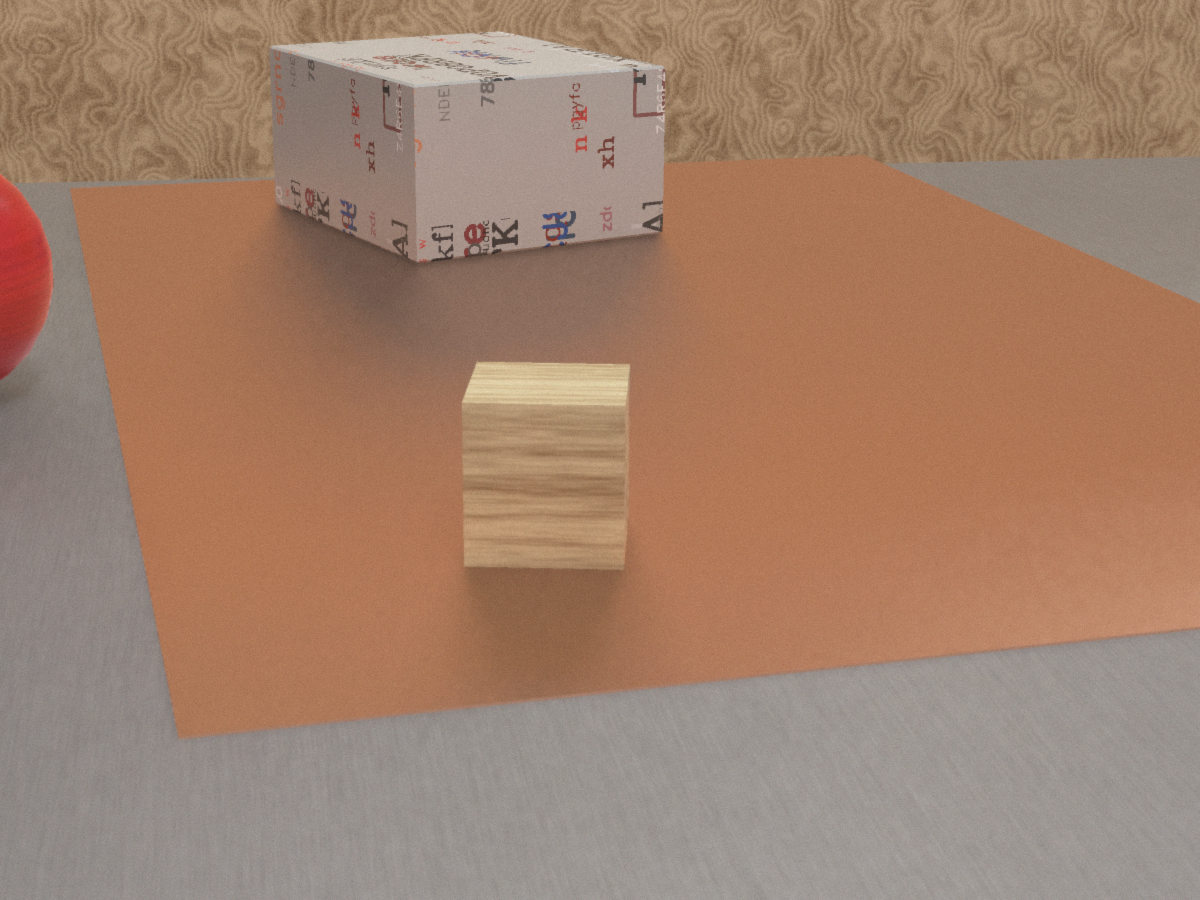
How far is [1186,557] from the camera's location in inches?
16.37

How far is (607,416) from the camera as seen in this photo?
0.398 m

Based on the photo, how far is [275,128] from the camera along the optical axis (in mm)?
736

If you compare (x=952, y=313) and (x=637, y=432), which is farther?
(x=952, y=313)

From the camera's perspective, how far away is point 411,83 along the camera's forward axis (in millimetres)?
644

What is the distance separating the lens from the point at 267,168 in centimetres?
95.8

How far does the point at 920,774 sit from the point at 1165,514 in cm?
13.8

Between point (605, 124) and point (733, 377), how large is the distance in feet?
0.560

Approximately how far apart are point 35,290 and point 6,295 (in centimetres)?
1.0

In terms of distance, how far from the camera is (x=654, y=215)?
70.0 centimetres

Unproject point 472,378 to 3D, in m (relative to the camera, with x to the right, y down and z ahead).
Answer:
(-0.025, -0.014, 0.414)

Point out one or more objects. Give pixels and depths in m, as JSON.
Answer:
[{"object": "block", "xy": [546, 465], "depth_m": 0.401}]

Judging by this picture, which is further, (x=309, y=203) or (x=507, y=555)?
(x=309, y=203)

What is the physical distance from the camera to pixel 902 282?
639 millimetres

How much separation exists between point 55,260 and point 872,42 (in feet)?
1.509

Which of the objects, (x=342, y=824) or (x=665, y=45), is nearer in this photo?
(x=342, y=824)

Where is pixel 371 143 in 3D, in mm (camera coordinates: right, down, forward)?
(-73, -98, 673)

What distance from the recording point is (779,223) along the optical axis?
72.2 cm
